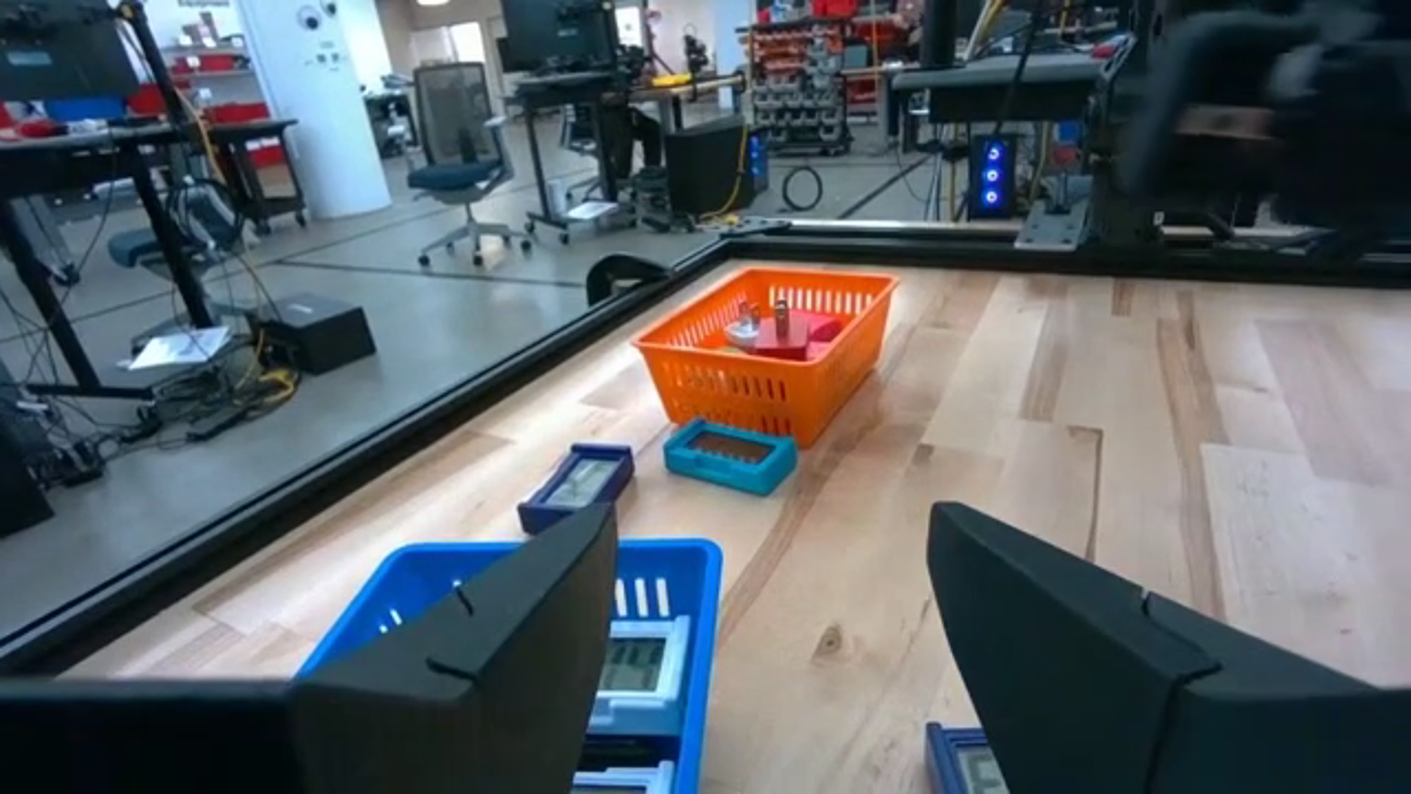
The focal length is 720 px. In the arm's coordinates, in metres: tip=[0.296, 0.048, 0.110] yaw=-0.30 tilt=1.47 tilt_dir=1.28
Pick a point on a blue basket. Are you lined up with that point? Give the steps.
Blue basket: pixel (424, 570)
Spot straight below the gripper: below the image
Gap right in the image ~ -0.114 m
Gap up in the image ~ 0.102 m
Image right, in the arm's axes = (cos(yaw), sin(yaw)) = (cos(-0.30), sin(-0.30)) = (0.955, -0.296)
Image up, in the arm's axes = (-sin(yaw), cos(yaw)) = (0.296, 0.955)
Move = gap right * image right + gap up * image up = -0.114 * (0.955, -0.296) + 0.102 * (0.296, 0.955) = (-0.079, 0.131) m
New position = tip + move = (0.296, 0.048) + (-0.079, 0.131) = (0.217, 0.179) m
Distance to move = sqrt((-0.079)**2 + 0.131**2) = 0.153 m
Lined up (within 0.02 m)? 0.153 >= 0.02, so no
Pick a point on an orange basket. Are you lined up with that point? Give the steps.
Orange basket: pixel (752, 393)
Spot straight below the gripper: below the image
Gap right in the image ~ 0.004 m
Gap up in the image ~ 0.255 m
Image right, in the arm's axes = (cos(yaw), sin(yaw)) = (cos(-0.30), sin(-0.30)) = (0.955, -0.296)
Image up, in the arm's axes = (-sin(yaw), cos(yaw)) = (0.296, 0.955)
Move = gap right * image right + gap up * image up = 0.004 * (0.955, -0.296) + 0.255 * (0.296, 0.955) = (0.079, 0.242) m
New position = tip + move = (0.296, 0.048) + (0.079, 0.242) = (0.375, 0.290) m
Distance to move = sqrt(0.079**2 + 0.242**2) = 0.255 m
Lined up (within 0.02 m)? 0.255 >= 0.02, so no
